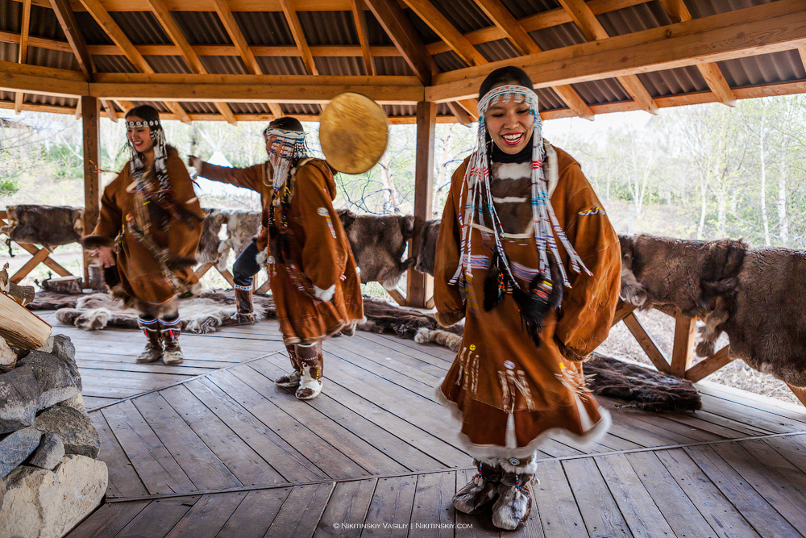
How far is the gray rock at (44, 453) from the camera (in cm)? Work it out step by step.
Opposite edges: (56, 434), (38, 467)
Physical size ≈ 12.6 cm
Size in the image = √((56 - 38)² + (467 - 434)²) = 38 px
Focal length ≈ 500 px
Depth = focal length · physical size / size in the image = 500 · 12.6 / 38 = 165.8 cm
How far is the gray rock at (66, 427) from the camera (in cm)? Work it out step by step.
Opposite edges: (42, 411), (97, 457)
Physical size ≈ 27.3 cm
Size in the image = √((97 - 42)² + (457 - 411)²) = 72 px
Depth = focal length · physical size / size in the image = 500 · 27.3 / 72 = 189.6 cm
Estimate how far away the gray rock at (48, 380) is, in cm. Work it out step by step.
Opposite edges: (32, 349), (57, 402)
Physical size ≈ 21.9 cm
Size in the image = √((57 - 32)² + (402 - 349)²) = 59 px
Depth = focal length · physical size / size in the image = 500 · 21.9 / 59 = 185.6 cm
